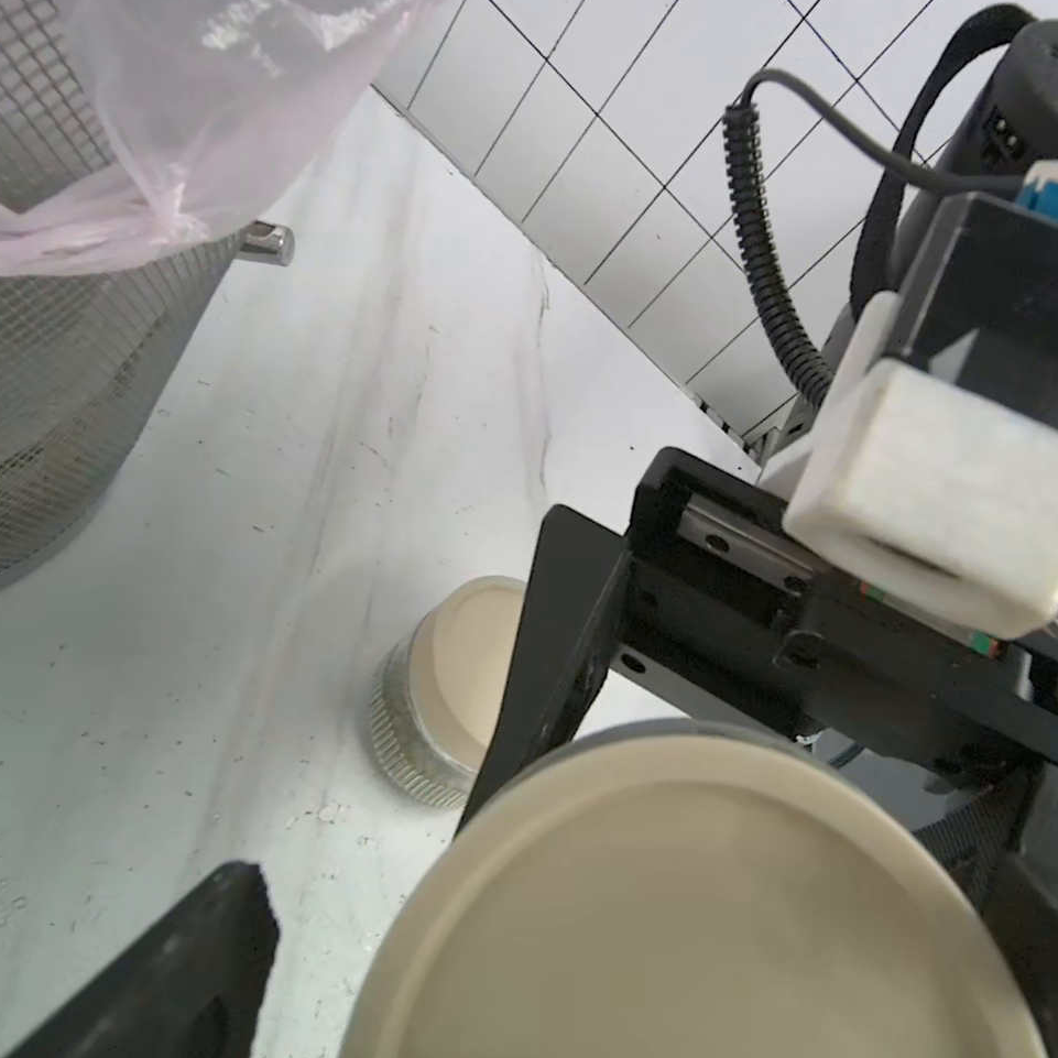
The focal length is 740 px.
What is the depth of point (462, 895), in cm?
8.7
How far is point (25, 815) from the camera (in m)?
0.253
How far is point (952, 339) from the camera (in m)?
0.090
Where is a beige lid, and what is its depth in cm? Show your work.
Position in the image: (680, 945)
Endpoints: (392, 927), (983, 927)
Size in pixels = 983 − 392 = 591 px
Physical size ≈ 6.8 cm
Distance from the camera = focal length × physical size ÷ size in pixels = 740 × 6.8 ÷ 591 = 8.5 cm
